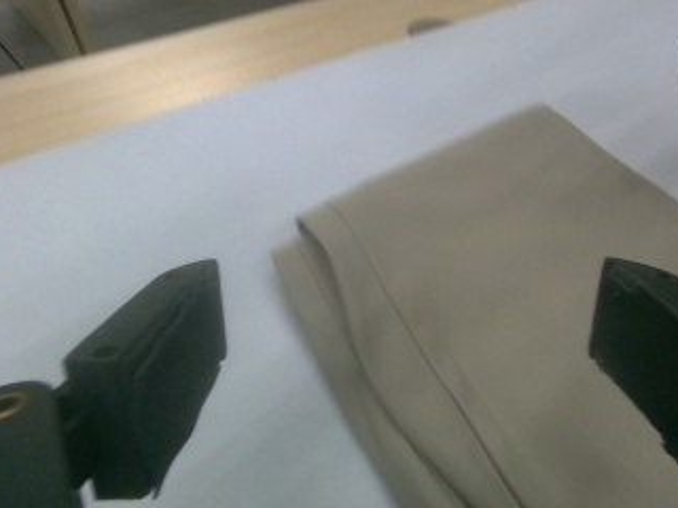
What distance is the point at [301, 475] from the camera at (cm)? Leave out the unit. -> 13.2
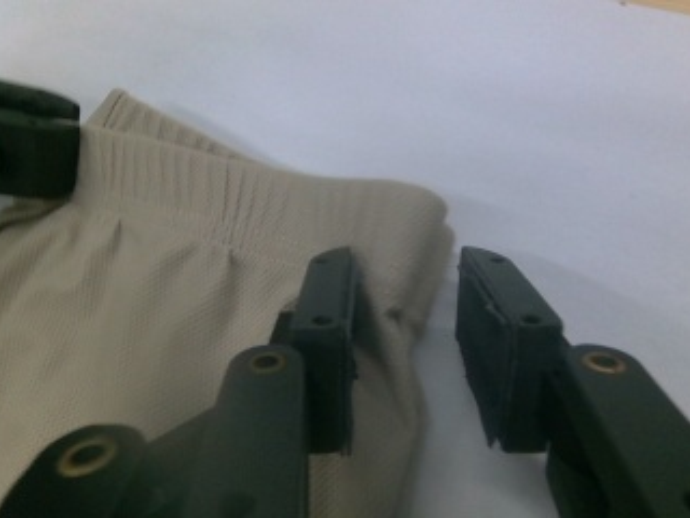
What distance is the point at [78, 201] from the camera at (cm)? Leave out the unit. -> 14.5
